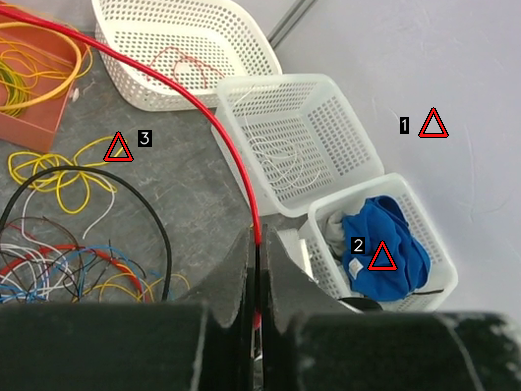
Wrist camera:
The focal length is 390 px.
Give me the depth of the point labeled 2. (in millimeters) It's roughly 654 mm from the lens.
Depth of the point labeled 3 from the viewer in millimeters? About 602 mm from the camera.
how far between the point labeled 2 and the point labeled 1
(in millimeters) Looks like 320 mm.
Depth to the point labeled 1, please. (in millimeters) Looks like 785 mm.
